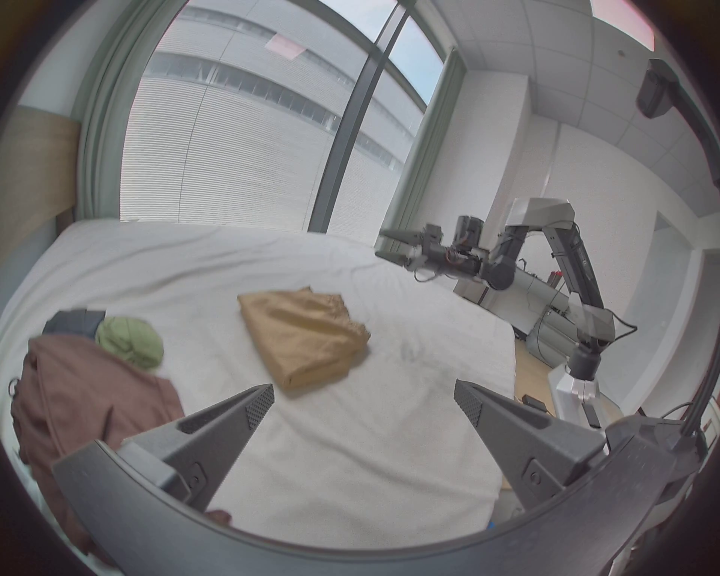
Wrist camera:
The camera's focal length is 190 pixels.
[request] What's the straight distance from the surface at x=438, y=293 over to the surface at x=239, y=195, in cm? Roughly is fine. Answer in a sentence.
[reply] The surface at x=438, y=293 and the surface at x=239, y=195 are 136 centimeters apart.
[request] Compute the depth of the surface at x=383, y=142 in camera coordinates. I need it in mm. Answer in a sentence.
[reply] In camera coordinates, the surface at x=383, y=142 has a depth of 1511 millimeters.
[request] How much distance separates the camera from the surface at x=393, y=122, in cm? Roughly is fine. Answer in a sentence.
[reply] The estimated depth of the surface at x=393, y=122 from the camera is 146 centimeters.
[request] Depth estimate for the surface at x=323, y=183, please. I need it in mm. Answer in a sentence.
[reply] The z-distance from the camera to the surface at x=323, y=183 is 1425 millimeters.
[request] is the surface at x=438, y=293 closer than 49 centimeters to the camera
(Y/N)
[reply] N
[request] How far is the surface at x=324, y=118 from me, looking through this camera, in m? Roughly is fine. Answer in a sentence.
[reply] The surface at x=324, y=118 is at a depth of 1.14 meters.
